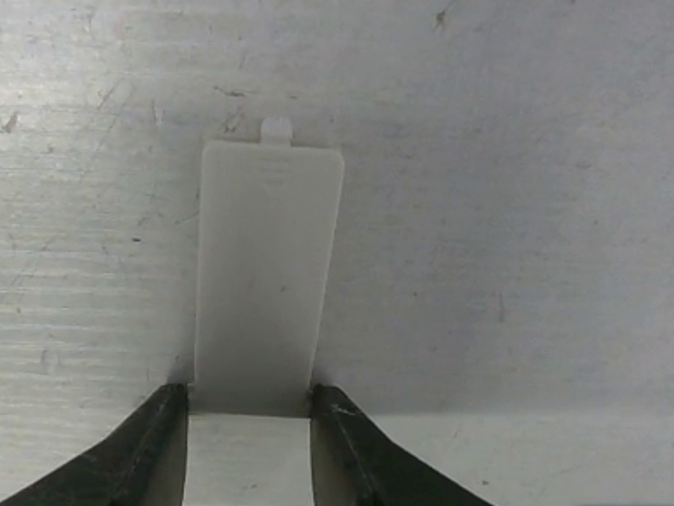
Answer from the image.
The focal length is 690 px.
Q: Kindly provide the distance between the spot at (345,344) and the spot at (363,366). [inches]
A: 0.3 inches
Q: Kindly provide the distance between the spot at (100,305) and the spot at (408,179).
[a] 3.7 inches
[b] 2.5 inches
A: [b]
Q: Kindly provide the distance between the spot at (37,244) and the spot at (615,356).
[a] 4.6 inches
[b] 2.7 inches
A: [a]
Q: Depth to the spot at (363,366), please.
[a] 8.7 inches
[b] 2.4 inches
[c] 5.7 inches
[d] 3.7 inches
A: [c]
Q: the spot at (408,179) further than 3 inches from cam
[a] No
[b] Yes
A: [b]
Q: I'd like the distance from the camera to the spot at (37,244).
[a] 4.8 inches
[b] 2.7 inches
[c] 8.5 inches
[d] 15.0 inches
A: [a]
Q: distance from camera to the spot at (345,344)?
[a] 10.0 inches
[b] 5.5 inches
A: [b]
Q: So how far away from us is the spot at (615,356) in this picture?
[a] 3.0 inches
[b] 5.8 inches
A: [b]
